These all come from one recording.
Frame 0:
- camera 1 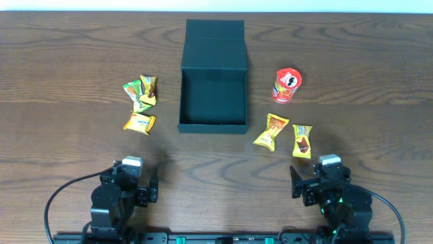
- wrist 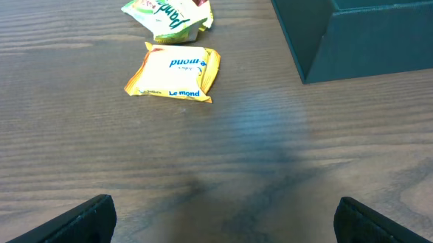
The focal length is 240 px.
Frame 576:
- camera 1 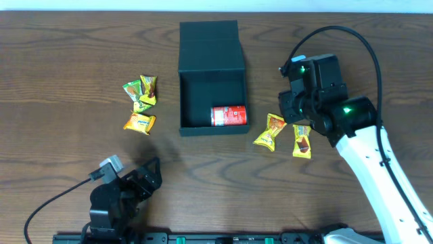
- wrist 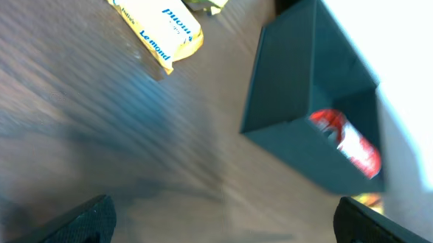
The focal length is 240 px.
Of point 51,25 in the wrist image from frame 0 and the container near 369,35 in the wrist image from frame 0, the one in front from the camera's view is the container near 369,35 in the wrist image from frame 0.
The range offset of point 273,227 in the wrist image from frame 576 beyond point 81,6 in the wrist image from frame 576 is 7.8cm.
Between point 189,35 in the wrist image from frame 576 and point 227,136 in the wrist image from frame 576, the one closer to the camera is point 189,35 in the wrist image from frame 576.
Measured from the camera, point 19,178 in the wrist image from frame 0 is 20.1cm away.
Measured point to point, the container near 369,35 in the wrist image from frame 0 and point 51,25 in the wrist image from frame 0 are 35.1cm apart.
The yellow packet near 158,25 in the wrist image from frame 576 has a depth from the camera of 19.3cm.
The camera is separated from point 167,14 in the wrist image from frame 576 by 19.8cm.
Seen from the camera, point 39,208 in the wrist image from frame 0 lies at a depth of 18.7cm.
